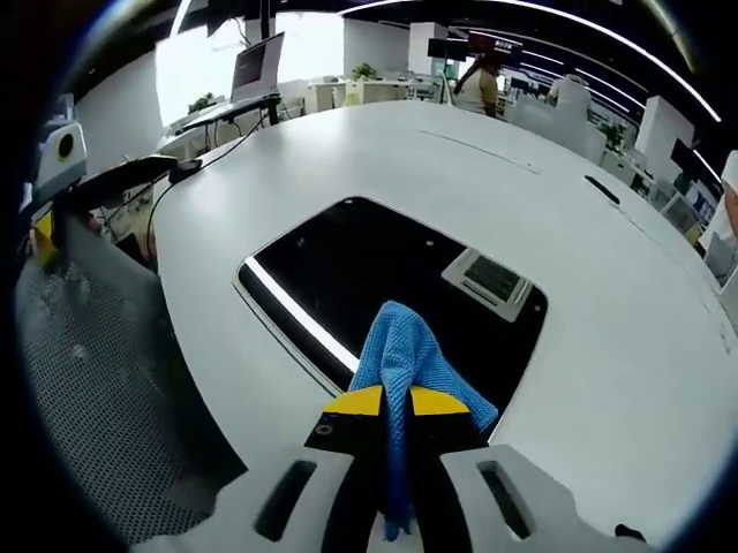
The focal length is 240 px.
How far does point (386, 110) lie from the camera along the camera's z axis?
28.93 inches

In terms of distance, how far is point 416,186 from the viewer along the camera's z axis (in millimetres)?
295

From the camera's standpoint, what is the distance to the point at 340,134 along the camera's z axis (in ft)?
1.56

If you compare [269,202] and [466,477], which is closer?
[466,477]

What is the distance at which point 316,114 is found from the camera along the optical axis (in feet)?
2.30

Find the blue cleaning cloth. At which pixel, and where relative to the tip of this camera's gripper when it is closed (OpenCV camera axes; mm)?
(406, 355), offset (1, -16, -6)

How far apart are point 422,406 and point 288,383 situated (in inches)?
3.50

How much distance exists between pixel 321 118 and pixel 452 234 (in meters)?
0.69

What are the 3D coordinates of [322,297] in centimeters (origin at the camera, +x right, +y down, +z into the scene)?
(-4.3, 1.3, 17.2)

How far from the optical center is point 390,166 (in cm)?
33.7

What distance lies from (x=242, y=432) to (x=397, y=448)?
99 mm

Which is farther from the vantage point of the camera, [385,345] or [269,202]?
[269,202]

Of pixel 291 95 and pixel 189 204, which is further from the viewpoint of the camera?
pixel 291 95

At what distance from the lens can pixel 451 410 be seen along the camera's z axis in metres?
0.08

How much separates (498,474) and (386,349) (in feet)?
0.29

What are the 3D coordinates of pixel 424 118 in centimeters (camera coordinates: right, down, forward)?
(13.5, -51.4, 64.2)

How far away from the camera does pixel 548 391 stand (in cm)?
12.5

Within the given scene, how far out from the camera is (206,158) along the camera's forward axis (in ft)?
1.52
